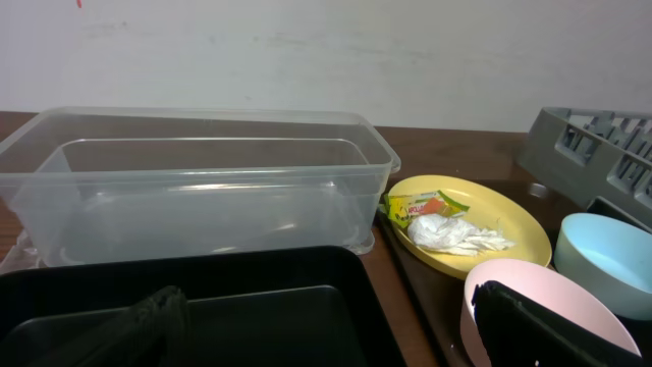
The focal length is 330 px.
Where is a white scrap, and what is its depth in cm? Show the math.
Location: (444, 234)
Endpoints: (457, 254), (464, 220)
Apparent span = √((464 - 457)² + (254 - 220)²) = 35 px
Real span ≈ 3.7 cm
Depth = focal length × real span / apparent span = 330 × 3.7 / 35 = 34.9 cm
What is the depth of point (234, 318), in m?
0.263
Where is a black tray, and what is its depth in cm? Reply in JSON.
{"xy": [283, 306], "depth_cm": 27.8}
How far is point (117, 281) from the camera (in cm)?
25.2
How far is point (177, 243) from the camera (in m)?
0.286
